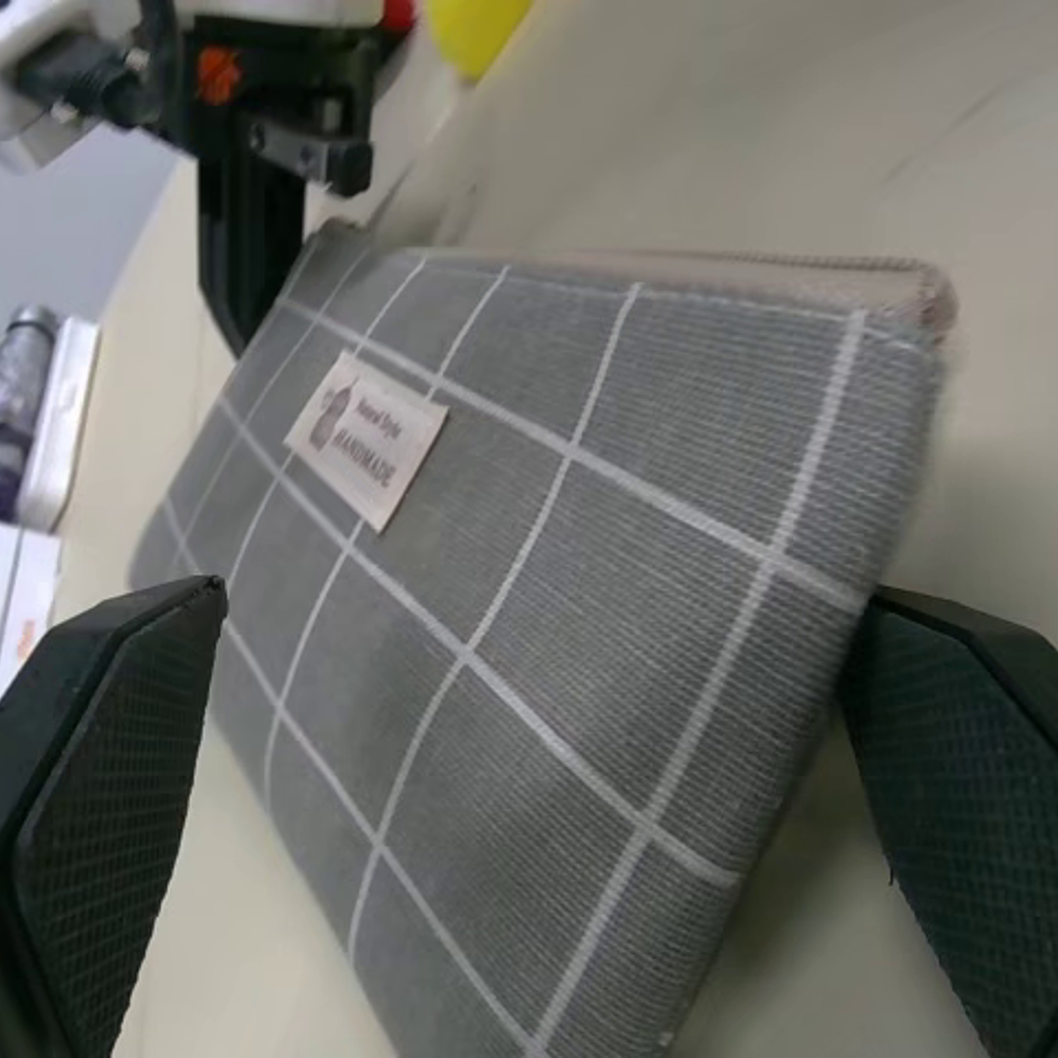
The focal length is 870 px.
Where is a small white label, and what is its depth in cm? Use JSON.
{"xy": [364, 430], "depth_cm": 16.7}
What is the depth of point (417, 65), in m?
0.27
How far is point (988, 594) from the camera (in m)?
0.09
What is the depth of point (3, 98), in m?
0.18
